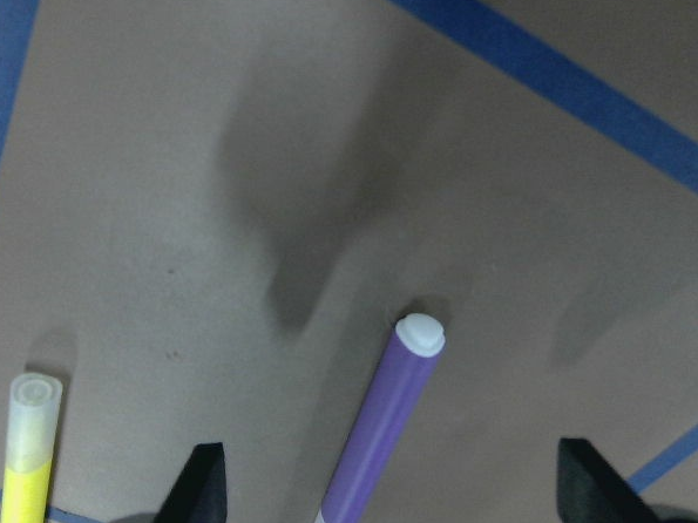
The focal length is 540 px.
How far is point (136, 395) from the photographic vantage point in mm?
188

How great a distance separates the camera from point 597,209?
0.481 feet

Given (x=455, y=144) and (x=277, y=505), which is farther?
(x=277, y=505)

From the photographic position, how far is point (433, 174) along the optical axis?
0.467 ft

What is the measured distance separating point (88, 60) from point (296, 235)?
67 millimetres

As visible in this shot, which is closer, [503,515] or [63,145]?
[63,145]

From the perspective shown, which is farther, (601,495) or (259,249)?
(259,249)

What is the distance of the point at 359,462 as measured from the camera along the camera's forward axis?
0.187 metres

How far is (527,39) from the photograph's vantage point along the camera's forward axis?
12.5 cm

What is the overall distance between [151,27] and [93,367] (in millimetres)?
113

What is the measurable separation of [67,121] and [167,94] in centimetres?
2.8

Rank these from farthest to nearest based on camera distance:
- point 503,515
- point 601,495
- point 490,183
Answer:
point 503,515 > point 490,183 > point 601,495

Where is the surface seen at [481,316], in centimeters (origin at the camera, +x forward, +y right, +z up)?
(16.6, 4.0, -1.7)

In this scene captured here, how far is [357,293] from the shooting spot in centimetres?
16.3

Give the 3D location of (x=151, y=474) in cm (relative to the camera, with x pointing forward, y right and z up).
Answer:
(21.0, -7.6, -8.2)

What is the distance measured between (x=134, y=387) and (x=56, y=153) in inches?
3.31

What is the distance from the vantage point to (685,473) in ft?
0.664

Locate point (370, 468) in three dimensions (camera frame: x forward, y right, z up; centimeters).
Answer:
(18.7, 0.7, -7.1)

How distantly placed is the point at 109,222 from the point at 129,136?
0.027 m

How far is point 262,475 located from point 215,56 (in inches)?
6.04

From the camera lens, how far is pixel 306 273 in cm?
16.0

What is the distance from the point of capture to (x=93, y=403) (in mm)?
190

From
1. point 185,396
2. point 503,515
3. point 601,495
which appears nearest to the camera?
point 601,495
